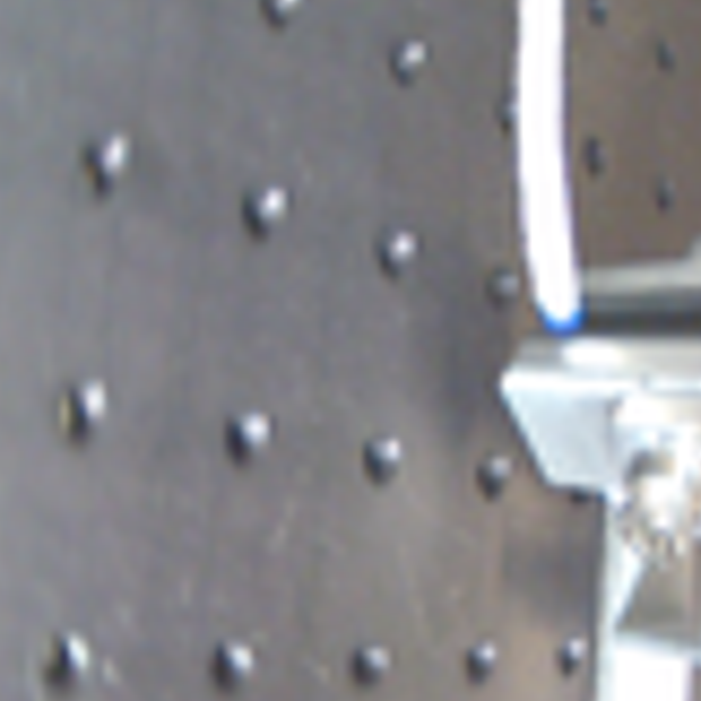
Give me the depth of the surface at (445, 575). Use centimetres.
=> Depth: 15.2 centimetres.
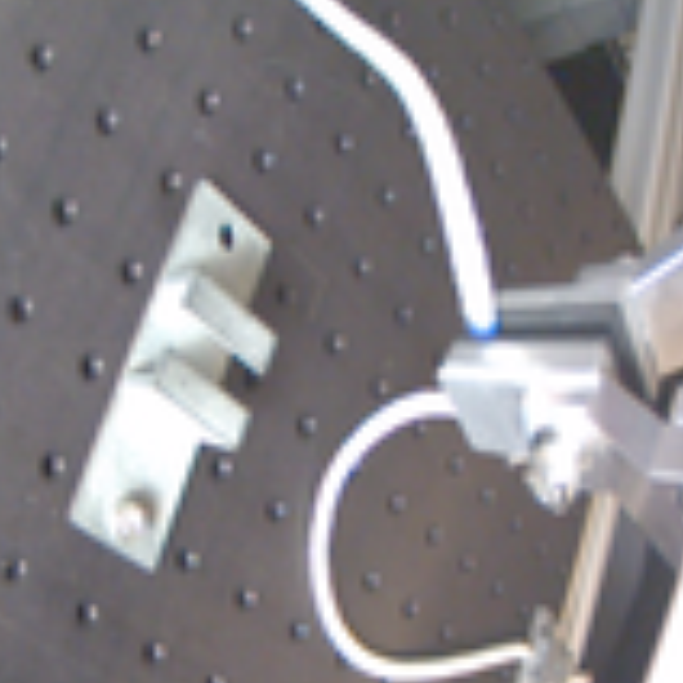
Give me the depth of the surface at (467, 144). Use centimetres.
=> Depth: 29.1 centimetres.
